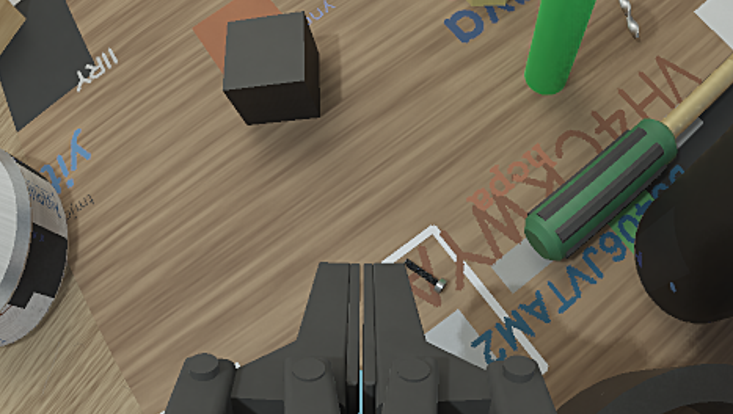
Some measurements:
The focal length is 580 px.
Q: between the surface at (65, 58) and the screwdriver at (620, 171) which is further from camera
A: surface at (65, 58)
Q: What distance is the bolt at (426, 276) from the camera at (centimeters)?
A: 20.4
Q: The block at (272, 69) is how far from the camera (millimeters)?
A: 205
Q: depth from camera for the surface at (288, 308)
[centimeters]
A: 21.0
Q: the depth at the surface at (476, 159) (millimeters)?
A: 218
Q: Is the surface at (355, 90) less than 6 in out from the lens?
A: no
